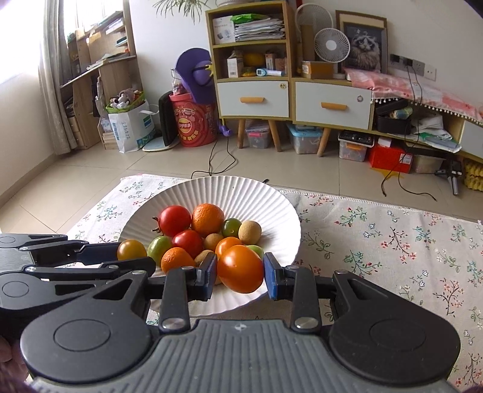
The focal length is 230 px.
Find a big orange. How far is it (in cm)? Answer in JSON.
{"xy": [208, 217], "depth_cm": 24.7}
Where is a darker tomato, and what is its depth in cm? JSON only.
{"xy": [188, 239], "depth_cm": 23.0}
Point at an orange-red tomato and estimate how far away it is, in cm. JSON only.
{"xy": [238, 267], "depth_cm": 12.4}
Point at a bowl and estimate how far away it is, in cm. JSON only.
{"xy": [244, 198], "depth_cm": 28.9}
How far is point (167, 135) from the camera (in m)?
1.261
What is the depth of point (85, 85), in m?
1.445
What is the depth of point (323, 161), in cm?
103.5
